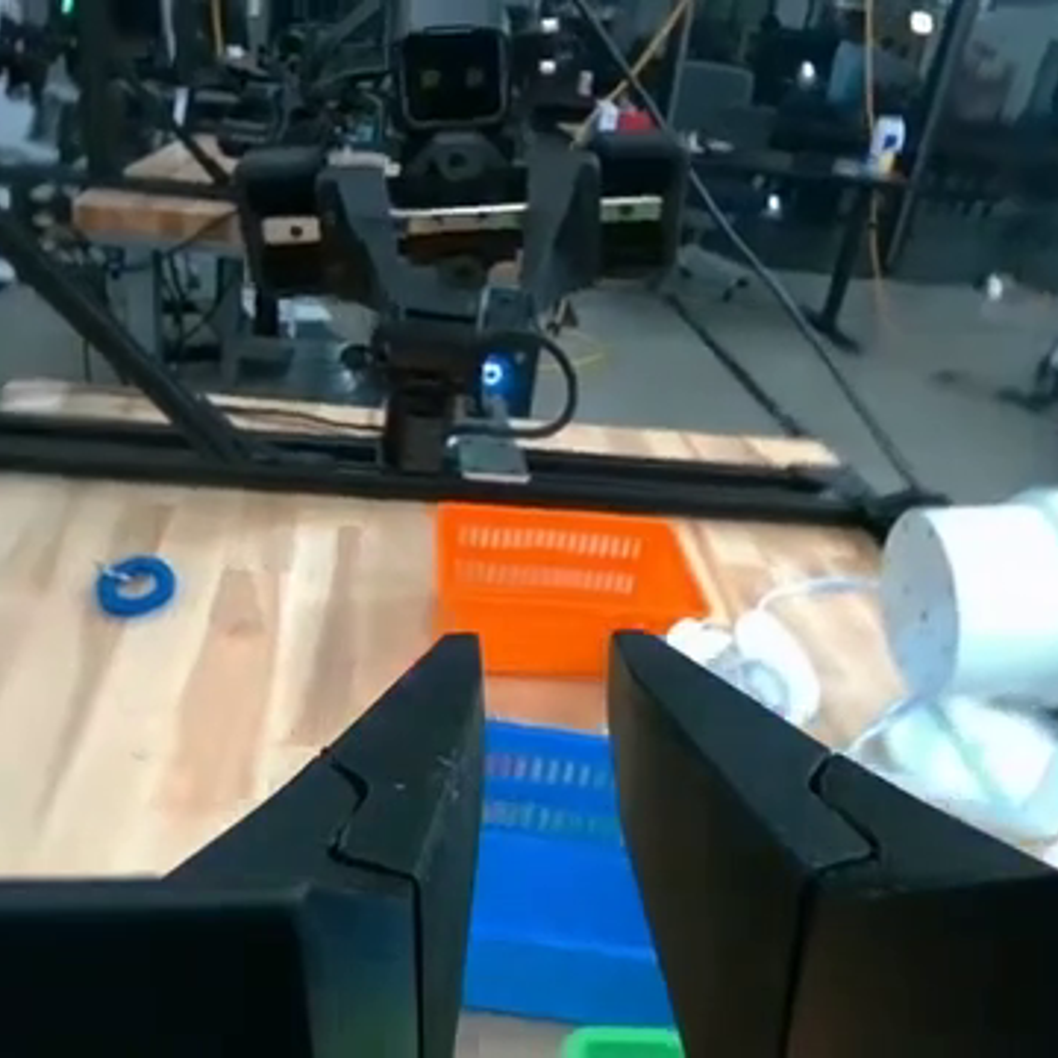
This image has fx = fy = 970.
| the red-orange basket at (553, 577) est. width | 162 millimetres |
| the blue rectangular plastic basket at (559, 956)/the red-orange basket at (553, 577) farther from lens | the red-orange basket |
